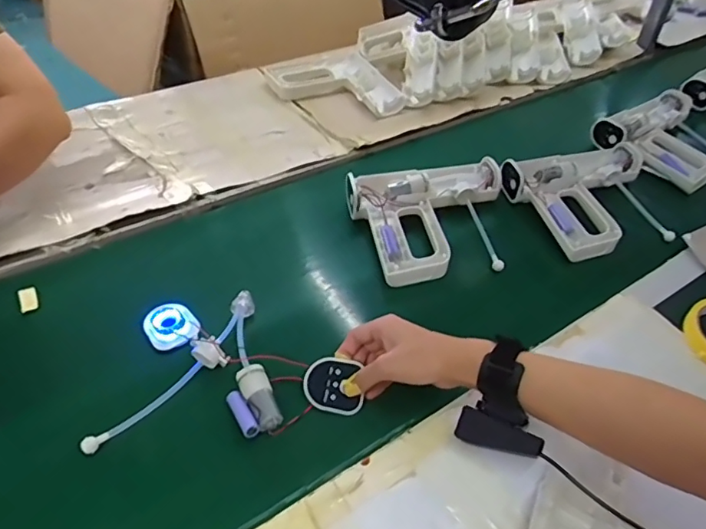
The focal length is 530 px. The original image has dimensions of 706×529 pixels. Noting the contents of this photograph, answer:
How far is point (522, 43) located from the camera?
1026 millimetres

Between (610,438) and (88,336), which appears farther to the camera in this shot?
(88,336)

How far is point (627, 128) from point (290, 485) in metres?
0.747

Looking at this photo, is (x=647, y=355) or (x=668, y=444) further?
(x=647, y=355)

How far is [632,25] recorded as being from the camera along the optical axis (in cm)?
119.1

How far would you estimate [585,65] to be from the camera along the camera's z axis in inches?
41.78

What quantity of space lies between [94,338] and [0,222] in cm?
18.8

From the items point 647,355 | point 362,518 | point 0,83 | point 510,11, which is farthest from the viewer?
point 510,11

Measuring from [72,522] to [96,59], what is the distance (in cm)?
92.5

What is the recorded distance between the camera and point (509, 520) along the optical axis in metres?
0.419

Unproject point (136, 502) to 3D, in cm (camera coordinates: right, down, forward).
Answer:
(-26.9, 29.7, 66.5)

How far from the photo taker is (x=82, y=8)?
3.745 feet

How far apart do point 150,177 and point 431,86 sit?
48.3 centimetres

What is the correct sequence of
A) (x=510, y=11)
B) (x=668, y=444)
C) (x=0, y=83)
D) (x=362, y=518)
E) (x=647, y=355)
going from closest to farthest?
(x=668, y=444)
(x=362, y=518)
(x=647, y=355)
(x=0, y=83)
(x=510, y=11)

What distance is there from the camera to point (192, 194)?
70.4cm

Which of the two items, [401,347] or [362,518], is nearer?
[362,518]

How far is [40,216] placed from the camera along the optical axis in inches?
27.13

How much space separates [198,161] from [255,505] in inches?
19.33

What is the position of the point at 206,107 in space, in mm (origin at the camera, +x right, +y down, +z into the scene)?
(-246, -264, 897)

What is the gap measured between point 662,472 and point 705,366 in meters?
0.226

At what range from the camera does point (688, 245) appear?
2.058 feet

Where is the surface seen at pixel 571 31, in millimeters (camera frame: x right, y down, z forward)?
(468, -500, 1108)

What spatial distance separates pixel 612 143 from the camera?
0.814 m
